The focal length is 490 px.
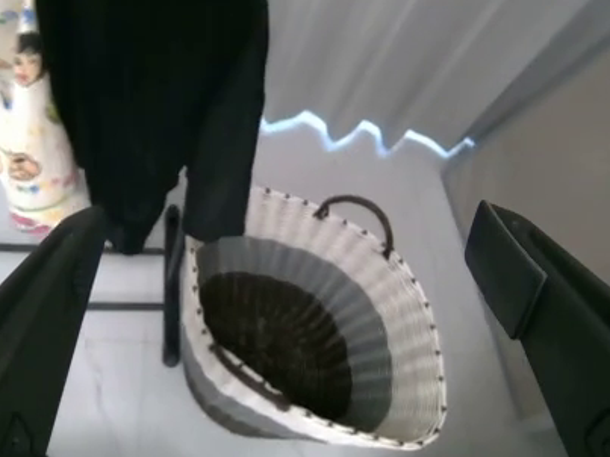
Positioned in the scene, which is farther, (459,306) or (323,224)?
(459,306)

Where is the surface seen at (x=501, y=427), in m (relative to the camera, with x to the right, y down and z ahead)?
(0.479, 0.489, 1.258)

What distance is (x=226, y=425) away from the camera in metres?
1.00

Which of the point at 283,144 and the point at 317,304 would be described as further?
the point at 283,144

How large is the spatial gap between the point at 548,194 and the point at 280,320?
76.9cm

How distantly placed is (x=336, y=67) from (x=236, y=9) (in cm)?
101.2

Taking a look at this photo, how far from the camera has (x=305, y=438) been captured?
0.83 m

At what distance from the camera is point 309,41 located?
1255 mm

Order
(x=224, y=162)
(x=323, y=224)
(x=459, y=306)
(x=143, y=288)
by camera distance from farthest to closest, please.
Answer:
(x=459, y=306), (x=143, y=288), (x=323, y=224), (x=224, y=162)

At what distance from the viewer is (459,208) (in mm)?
1592

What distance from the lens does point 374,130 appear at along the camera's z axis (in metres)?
1.59

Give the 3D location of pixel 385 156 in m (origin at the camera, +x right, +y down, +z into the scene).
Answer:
(0.247, -0.227, 1.594)

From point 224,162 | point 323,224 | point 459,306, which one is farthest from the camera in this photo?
point 459,306

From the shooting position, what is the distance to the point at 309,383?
1.09 m

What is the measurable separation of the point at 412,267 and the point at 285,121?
0.57 meters

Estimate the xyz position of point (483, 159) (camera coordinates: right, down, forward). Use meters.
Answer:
(0.529, -0.207, 1.542)

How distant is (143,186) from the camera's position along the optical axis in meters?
0.63

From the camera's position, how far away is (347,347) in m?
1.04

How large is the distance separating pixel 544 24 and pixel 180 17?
1.18 metres

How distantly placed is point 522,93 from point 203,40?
1.29 metres

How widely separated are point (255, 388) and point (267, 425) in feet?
0.64

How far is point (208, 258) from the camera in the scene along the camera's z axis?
965 mm
